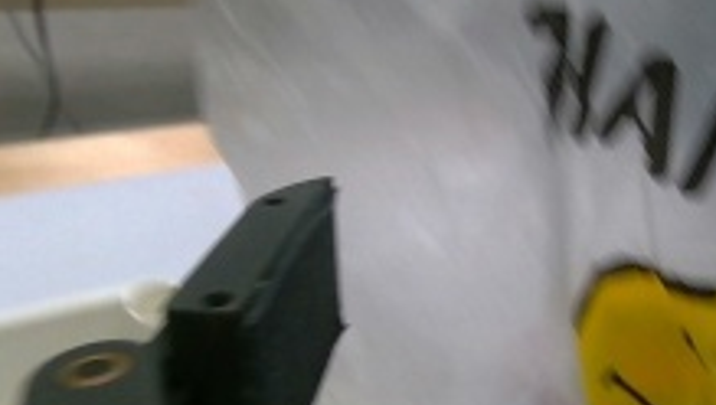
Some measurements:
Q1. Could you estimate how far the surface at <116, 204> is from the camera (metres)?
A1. 0.402 m

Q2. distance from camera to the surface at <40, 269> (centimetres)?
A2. 35.5 cm

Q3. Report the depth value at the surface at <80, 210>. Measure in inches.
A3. 15.5 in

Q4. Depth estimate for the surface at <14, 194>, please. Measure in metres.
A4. 0.428 m

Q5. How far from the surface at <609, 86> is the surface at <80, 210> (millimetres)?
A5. 318 mm

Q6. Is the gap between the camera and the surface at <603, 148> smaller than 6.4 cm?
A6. nope

